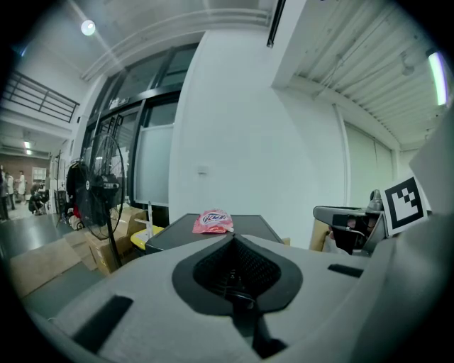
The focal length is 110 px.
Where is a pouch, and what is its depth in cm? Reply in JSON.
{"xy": [211, 222], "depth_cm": 56.4}
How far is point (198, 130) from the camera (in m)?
1.07
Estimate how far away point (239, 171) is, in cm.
107.3
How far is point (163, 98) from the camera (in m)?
1.38
